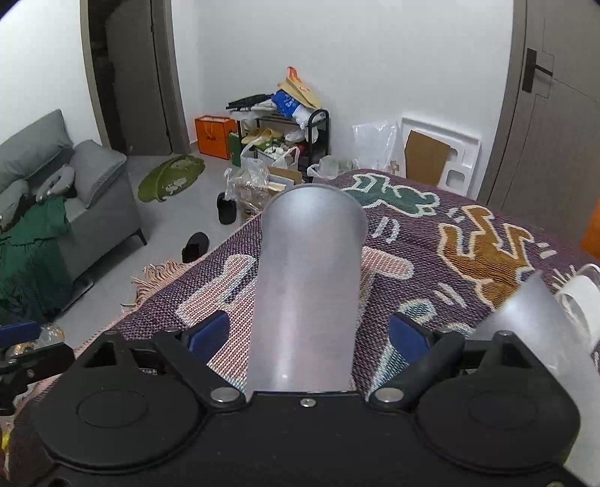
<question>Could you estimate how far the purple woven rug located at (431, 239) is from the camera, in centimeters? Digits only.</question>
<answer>27</answer>
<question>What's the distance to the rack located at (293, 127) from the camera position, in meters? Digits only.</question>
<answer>1.55</answer>
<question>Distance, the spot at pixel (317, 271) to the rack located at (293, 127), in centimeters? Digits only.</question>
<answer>157</answer>
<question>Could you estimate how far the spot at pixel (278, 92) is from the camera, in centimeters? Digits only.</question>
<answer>150</answer>
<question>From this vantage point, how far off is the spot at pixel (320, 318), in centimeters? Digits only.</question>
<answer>14</answer>
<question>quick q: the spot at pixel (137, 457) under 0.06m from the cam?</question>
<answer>Yes.</answer>
